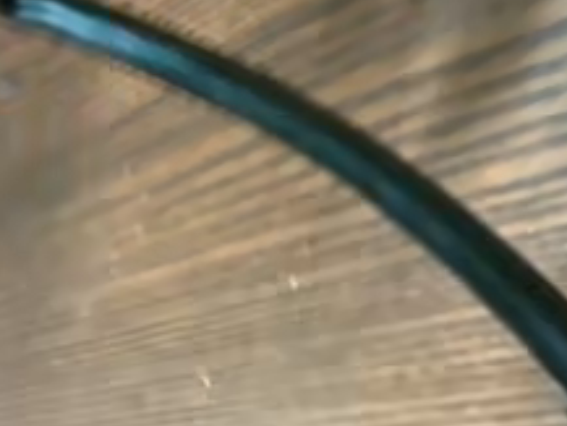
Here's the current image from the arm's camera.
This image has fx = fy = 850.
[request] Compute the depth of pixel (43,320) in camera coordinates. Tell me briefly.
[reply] About 23.0 cm.
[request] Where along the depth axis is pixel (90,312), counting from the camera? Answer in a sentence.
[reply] Its depth is about 21.6 cm.
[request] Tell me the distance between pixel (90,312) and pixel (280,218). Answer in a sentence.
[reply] The distance is about 7.2 cm.
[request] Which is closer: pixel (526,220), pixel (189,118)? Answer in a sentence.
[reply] Pixel (526,220) is nearer.
